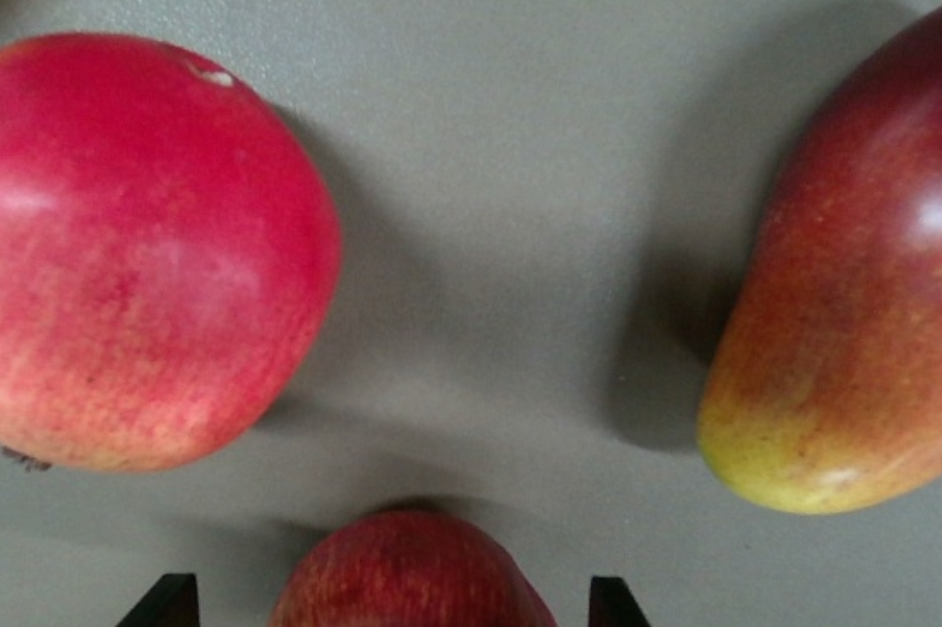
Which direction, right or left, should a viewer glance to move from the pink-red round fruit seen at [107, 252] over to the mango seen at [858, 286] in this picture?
right
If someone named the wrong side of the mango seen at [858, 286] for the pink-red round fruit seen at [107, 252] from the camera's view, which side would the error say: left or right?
right
